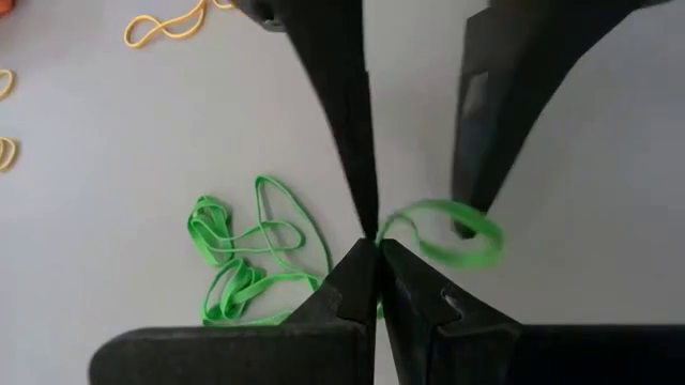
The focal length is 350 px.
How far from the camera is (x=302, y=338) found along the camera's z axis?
1.38 inches

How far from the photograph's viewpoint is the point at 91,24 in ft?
1.027

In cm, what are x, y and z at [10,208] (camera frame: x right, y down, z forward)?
(-27.5, 1.0, 28.1)

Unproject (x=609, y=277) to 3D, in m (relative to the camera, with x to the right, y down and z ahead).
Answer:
(0.128, 0.039, 0.166)

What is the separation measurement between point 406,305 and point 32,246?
319mm

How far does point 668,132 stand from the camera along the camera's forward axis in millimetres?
175

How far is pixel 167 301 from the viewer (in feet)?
0.735

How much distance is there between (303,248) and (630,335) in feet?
0.602

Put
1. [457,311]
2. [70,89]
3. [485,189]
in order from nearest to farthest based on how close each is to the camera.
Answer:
[457,311] < [485,189] < [70,89]

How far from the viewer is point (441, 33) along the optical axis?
221 mm

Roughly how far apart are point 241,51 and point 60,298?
222 mm

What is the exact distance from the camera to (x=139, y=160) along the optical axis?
0.259 m

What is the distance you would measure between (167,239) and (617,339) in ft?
0.821

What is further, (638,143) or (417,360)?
(638,143)

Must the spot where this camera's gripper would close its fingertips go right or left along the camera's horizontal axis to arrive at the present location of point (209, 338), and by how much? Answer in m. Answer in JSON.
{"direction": "left", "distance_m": 0.024}

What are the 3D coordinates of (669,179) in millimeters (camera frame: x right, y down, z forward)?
(161, -9, 170)

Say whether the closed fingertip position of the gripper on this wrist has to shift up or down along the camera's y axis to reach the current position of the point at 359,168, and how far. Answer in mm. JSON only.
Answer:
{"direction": "up", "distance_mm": 27}

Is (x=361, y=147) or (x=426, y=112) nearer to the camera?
(x=361, y=147)

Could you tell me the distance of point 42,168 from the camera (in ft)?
0.929

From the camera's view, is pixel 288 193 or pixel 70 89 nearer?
pixel 288 193

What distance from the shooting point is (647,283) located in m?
0.162

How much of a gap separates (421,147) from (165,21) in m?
0.243

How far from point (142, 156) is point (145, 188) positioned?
0.087 feet

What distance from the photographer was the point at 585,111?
0.615 ft

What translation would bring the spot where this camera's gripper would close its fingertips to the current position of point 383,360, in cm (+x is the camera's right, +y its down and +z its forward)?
(1.0, 6.8, 7.4)

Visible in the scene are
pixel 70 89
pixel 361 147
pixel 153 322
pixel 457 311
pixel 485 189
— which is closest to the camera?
pixel 457 311

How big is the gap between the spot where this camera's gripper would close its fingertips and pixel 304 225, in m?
0.109
